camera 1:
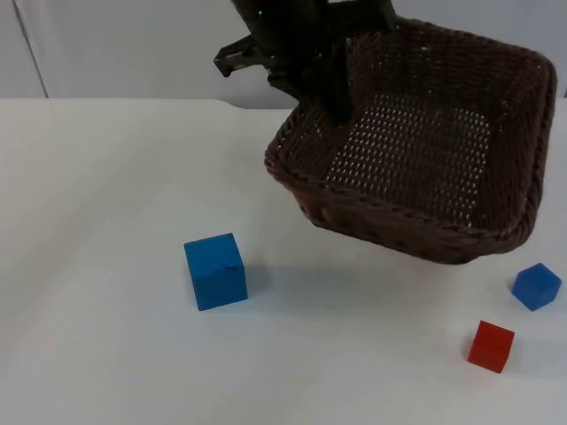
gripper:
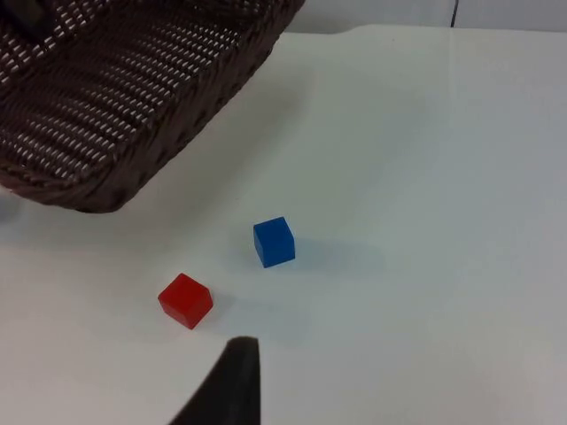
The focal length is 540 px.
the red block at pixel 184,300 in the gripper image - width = 4 centimetres
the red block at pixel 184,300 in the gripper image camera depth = 43 centimetres
